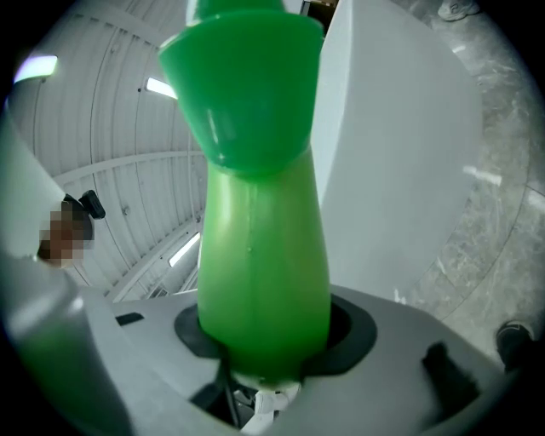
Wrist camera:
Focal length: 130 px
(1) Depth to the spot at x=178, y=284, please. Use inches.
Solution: Approximately 108.7 inches.
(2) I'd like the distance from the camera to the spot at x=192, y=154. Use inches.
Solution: Approximately 99.3 inches.
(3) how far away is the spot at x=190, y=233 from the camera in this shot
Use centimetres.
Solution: Approximately 323.1 centimetres.
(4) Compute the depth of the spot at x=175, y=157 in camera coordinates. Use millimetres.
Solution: Approximately 2178 millimetres.
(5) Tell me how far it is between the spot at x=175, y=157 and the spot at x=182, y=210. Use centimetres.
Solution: Approximately 127.5 centimetres.
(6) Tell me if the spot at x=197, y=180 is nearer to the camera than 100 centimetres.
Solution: No.
